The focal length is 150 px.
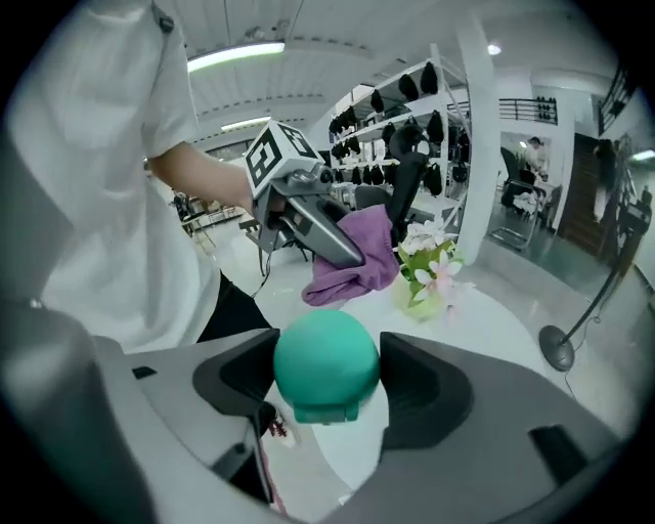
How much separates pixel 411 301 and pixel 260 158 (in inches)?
12.45

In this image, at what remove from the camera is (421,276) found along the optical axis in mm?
252

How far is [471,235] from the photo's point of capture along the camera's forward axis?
4.393 ft

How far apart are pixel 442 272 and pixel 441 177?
1311 millimetres

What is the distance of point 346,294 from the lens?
0.509ft

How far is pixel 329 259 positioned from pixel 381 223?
0.068 m

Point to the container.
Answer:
(325, 362)

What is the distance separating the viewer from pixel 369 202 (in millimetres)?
1271

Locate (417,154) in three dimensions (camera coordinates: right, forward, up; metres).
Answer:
(0.394, 0.559, 0.451)

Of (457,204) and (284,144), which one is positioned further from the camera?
(457,204)

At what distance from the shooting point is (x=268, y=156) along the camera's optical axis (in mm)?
147

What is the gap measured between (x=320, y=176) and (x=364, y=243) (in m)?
0.105

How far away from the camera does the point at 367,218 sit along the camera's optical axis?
0.166 meters

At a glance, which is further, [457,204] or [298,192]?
[457,204]

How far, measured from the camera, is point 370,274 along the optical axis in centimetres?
14.6

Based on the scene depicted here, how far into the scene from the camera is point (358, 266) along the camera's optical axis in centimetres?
14.6

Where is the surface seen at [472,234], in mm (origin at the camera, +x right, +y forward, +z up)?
(1573, 1328, 232)
